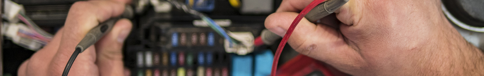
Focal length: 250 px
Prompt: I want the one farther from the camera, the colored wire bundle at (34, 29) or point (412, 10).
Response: colored wire bundle at (34, 29)

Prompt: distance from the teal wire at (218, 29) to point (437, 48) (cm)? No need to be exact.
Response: 15

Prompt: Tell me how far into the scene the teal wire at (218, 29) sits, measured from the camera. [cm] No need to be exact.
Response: 21

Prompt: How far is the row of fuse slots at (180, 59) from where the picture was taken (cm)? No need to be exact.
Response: 23

